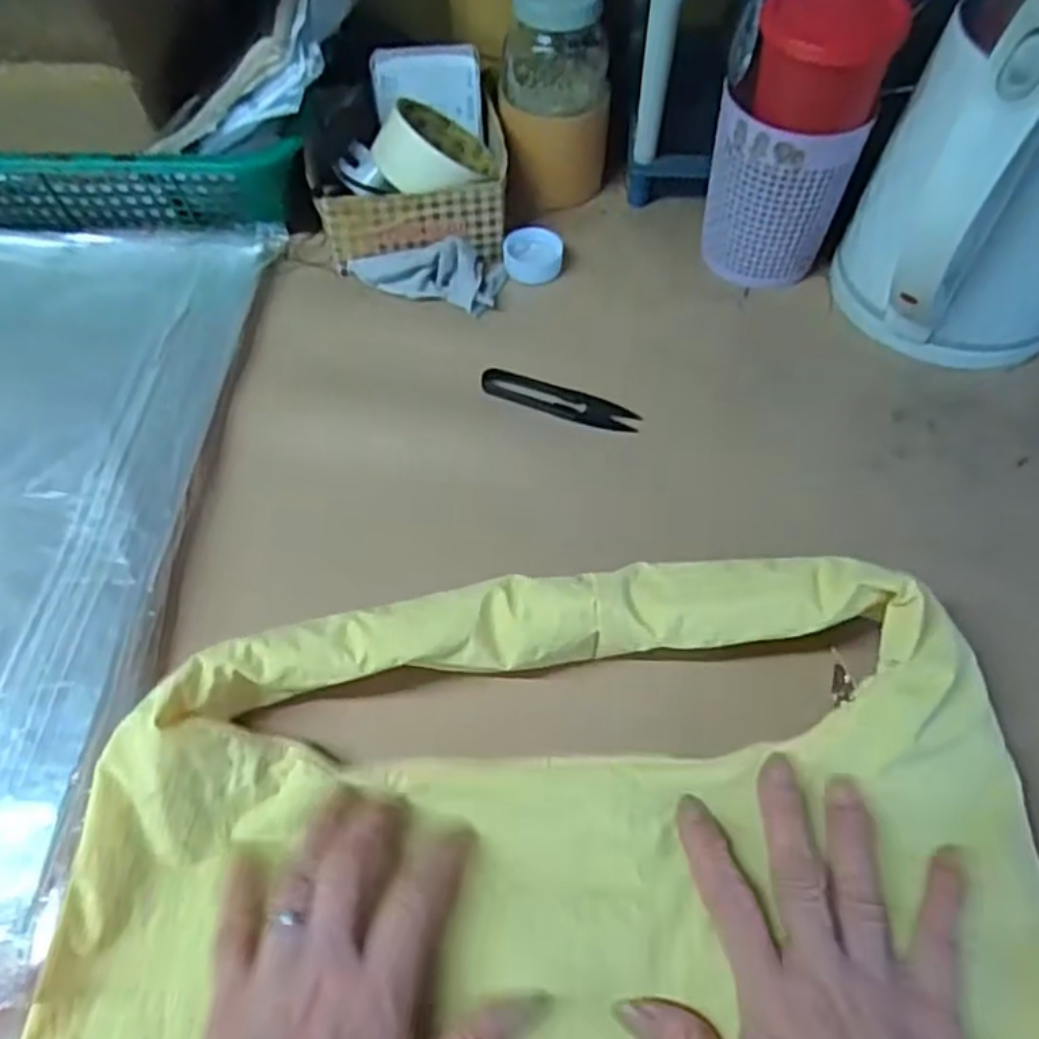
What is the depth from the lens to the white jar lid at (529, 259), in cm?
58.4
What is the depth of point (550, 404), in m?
0.51
